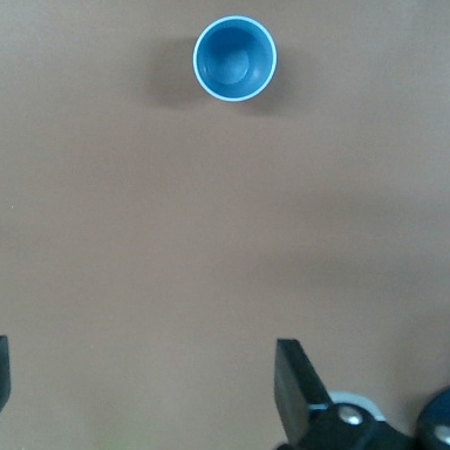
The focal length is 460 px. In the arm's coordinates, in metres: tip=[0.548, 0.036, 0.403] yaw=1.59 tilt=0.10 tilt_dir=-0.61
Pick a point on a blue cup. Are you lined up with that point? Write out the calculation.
Blue cup: pixel (234, 50)
Going straight down, the gripper lands at: (183, 169)
Error right in the image ≈ 0.061 m
Error up in the image ≈ 0.140 m
Image right, in the arm's axes = (cos(yaw), sin(yaw)) = (cos(1.59), sin(1.59)) = (-0.019, 1.000)
Image up, in the arm's axes = (-sin(yaw), cos(yaw)) = (-1.000, -0.019)
Move = error right · image right + error up · image up = 0.061 · (-0.019, 1.000) + 0.140 · (-1.000, -0.019) = (-0.141, 0.058) m
New position = tip + move = (0.548, 0.036) + (-0.141, 0.058) = (0.407, 0.094) m
Distance to move = √((-0.141)² + 0.058²) = 0.152 m
Lined up (within 0.02 m)? 0.152 ≥ 0.02, so no
